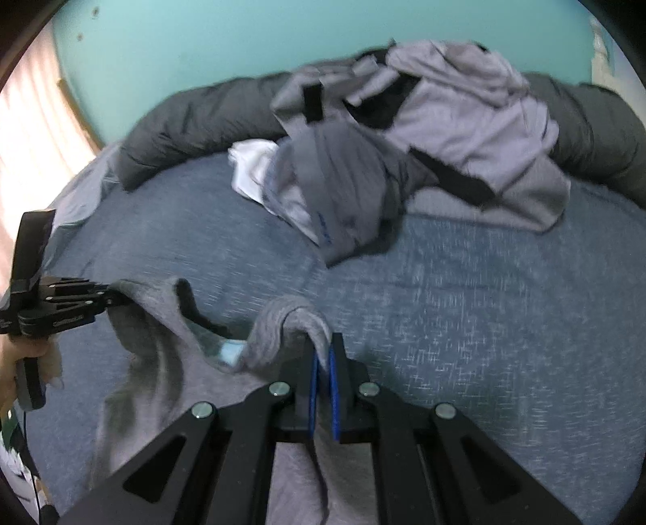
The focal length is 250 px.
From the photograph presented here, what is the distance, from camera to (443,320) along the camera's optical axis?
234 millimetres

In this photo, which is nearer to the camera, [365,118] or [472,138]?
[472,138]

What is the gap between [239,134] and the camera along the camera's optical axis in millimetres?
541

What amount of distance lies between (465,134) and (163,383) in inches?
20.87

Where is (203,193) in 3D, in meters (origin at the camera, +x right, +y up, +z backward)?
(-0.269, 0.188, -0.495)

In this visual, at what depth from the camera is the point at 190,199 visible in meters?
0.49

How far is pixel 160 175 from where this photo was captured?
67.9 cm

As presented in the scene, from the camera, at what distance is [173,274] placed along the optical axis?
0.36 metres

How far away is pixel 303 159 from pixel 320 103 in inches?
9.13

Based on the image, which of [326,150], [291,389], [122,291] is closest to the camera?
[291,389]

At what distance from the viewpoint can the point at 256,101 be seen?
1.630ft

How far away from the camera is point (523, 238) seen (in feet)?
0.87

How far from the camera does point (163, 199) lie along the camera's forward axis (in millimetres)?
549

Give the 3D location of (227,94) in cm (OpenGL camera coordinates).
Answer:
(-28.0, 54.0, -55.1)

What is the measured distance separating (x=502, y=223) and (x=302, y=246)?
0.29 meters

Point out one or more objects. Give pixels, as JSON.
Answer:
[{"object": "pale blue label", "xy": [230, 349]}]

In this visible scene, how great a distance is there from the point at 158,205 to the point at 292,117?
1.348ft

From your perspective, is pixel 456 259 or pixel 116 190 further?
pixel 116 190
